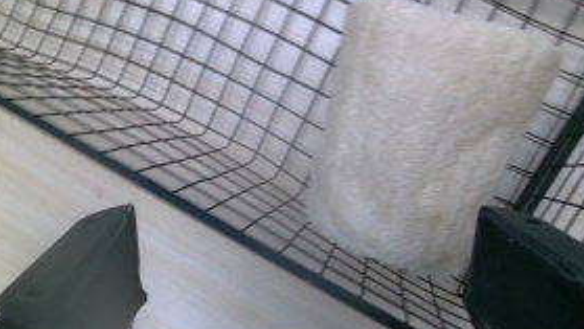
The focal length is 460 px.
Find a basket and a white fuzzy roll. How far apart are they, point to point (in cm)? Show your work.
Basket: at (170, 193), depth ≈ 13.5 cm
White fuzzy roll: at (430, 128), depth ≈ 12.7 cm
Offset in the image plane ≈ 7.6 cm
Depth offset = 13.5 - 12.7 = 0.8 cm
Total distance = sqrt(offset in the image plane^2 + depth offset^2) = sqrt(7.6^2 + 0.8^2) = 7.6 cm
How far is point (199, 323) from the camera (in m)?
0.224
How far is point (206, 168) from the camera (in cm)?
21.6
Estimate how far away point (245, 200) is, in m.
0.211
